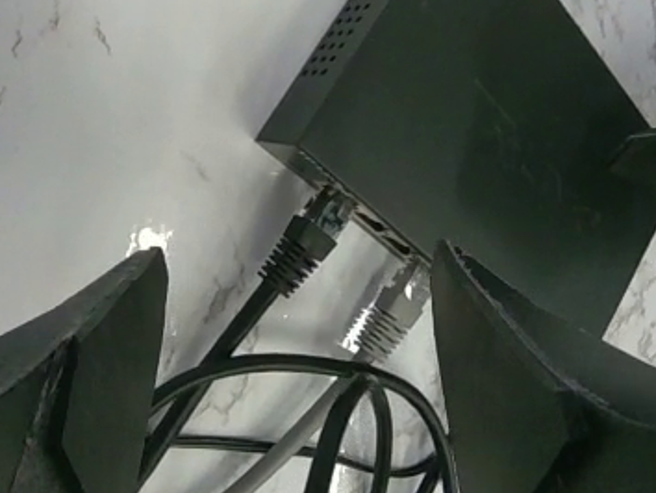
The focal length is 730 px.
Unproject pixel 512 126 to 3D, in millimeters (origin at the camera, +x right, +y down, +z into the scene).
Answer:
(60, -39, 237)

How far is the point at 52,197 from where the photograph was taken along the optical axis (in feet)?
0.60

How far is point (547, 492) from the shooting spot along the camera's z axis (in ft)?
0.28

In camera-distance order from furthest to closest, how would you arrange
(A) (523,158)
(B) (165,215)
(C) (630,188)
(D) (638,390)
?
(C) (630,188)
(A) (523,158)
(B) (165,215)
(D) (638,390)

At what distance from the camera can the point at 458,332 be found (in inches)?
5.08

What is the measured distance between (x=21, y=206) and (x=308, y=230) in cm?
7.8

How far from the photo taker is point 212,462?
0.746ft

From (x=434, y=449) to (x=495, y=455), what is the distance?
7.13 inches

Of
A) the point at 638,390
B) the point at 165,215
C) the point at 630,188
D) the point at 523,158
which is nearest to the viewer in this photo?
the point at 638,390

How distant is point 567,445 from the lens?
0.08m

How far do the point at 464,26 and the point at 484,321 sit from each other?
13.3 centimetres

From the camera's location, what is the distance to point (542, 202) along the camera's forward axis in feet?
0.83

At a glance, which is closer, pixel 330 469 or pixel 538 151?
pixel 330 469

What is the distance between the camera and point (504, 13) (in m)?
0.23

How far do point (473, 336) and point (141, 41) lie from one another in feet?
0.40

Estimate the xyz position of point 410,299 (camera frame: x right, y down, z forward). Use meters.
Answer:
(0.026, 0.017, 0.240)

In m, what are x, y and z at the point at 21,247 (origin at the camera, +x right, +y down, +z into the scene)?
(-0.078, 0.000, 0.183)

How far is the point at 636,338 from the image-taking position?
34.5 cm

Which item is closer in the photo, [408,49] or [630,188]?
[408,49]

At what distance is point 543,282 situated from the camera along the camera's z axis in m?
0.26

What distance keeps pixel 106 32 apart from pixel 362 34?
0.229 ft

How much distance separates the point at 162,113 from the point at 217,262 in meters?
0.05
